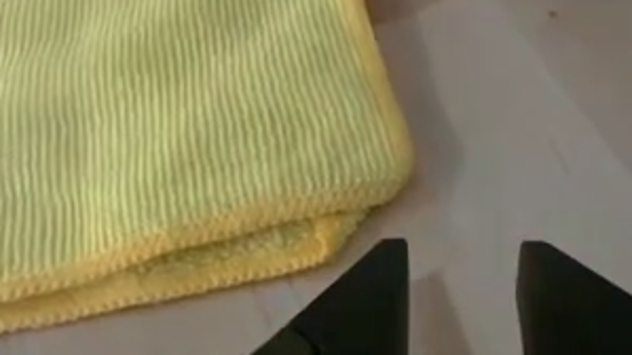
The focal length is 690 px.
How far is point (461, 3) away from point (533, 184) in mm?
59

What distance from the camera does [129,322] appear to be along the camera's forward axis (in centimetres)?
14.9

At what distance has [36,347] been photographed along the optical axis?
0.491 feet

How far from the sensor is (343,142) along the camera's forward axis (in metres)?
0.158

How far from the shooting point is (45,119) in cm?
18.0

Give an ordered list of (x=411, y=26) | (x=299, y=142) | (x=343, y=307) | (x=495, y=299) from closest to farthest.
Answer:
(x=343, y=307) → (x=495, y=299) → (x=299, y=142) → (x=411, y=26)

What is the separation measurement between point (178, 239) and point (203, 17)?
0.220 ft

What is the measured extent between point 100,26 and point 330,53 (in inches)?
2.62

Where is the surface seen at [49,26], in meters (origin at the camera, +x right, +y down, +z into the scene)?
(-0.072, -0.042, 0.198)

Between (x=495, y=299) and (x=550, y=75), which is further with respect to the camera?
(x=550, y=75)

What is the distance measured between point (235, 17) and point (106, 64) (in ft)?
0.116

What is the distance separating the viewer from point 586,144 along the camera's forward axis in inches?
6.08

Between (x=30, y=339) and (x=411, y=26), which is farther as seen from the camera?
(x=411, y=26)

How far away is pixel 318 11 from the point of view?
181 millimetres

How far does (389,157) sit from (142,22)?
8.2cm

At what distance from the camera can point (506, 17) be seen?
0.177 m

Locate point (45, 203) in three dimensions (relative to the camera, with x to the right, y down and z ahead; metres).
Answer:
(-0.061, 0.006, 0.166)

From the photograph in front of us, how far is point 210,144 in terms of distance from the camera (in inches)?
6.49

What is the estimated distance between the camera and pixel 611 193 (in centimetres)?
14.7

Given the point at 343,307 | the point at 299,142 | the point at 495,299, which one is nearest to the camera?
the point at 343,307

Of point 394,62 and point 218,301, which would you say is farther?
point 394,62

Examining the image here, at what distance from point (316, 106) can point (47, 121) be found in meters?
0.067

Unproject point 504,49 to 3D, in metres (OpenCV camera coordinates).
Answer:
(0.049, -0.033, 0.172)
